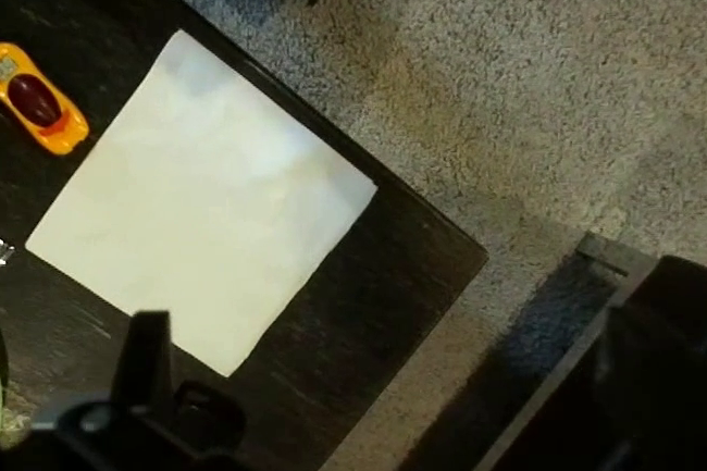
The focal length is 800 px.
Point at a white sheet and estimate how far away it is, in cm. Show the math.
Location: (205, 205)
Edges: (129, 311), (280, 107)
Size in pixels = √((280 - 129)² + (311 - 107)²) = 254 px
Real size ≈ 16.4 cm
Distance from the camera = focal length · real size / size in pixels = 800 · 16.4 / 254 = 51.7 cm
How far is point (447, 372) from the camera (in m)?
1.020
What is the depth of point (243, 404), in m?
0.548
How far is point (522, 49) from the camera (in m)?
0.935
